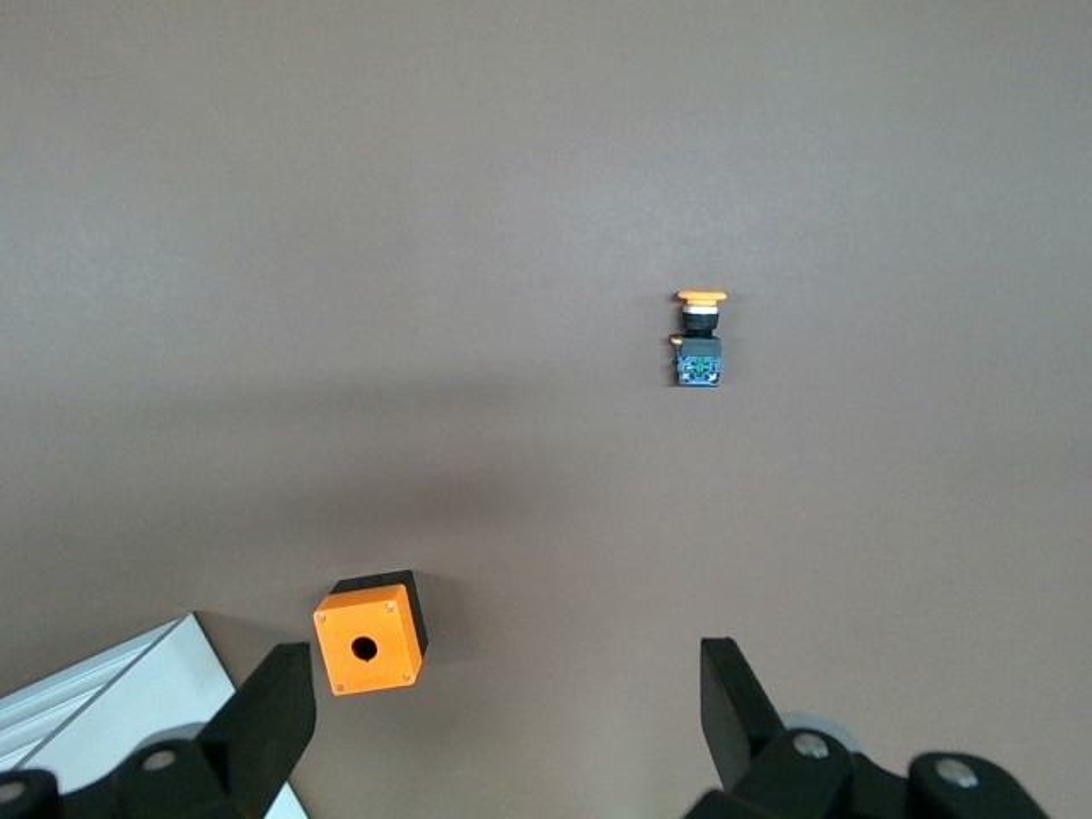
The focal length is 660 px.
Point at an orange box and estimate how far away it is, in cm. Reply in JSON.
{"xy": [369, 623], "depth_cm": 54.6}
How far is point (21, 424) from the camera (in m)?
0.585
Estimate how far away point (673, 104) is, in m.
0.531
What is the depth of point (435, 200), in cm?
54.7
